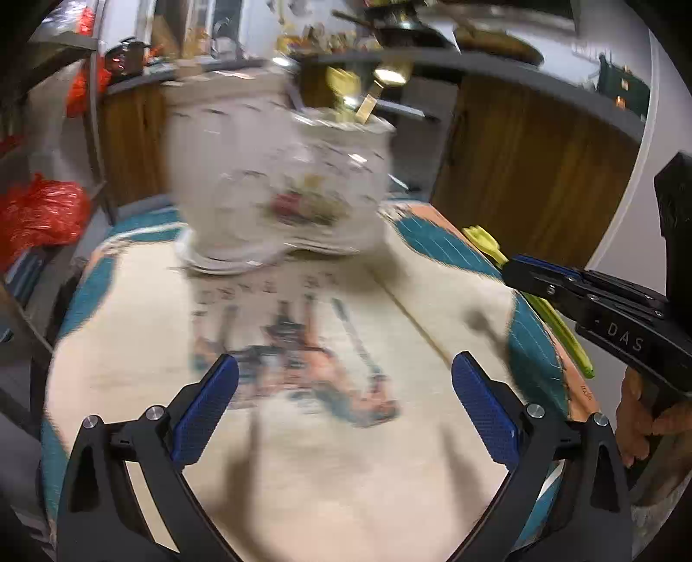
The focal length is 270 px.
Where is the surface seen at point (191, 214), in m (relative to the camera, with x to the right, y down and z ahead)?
(-0.101, -0.046, 0.154)

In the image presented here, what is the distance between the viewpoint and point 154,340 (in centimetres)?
14.7

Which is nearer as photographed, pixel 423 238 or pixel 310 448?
pixel 310 448

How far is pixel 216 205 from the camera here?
0.478ft

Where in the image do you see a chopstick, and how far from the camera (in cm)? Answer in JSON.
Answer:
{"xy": [414, 322], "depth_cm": 19.1}

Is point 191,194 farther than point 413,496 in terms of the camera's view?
Yes

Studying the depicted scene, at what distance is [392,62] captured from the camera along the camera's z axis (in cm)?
18.8

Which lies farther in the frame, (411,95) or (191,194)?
(411,95)

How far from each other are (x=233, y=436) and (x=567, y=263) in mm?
556

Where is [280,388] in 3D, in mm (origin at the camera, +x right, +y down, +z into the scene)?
(-36, 60, 141)

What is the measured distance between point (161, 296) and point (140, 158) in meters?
1.39

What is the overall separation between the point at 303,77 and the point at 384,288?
141.1 centimetres

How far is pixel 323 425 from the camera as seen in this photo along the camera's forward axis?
128 mm

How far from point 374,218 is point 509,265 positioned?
0.363ft

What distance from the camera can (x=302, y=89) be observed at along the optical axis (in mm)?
1125

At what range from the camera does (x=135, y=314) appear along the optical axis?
15.8 cm

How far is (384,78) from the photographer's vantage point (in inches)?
7.47

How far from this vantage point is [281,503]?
0.304ft
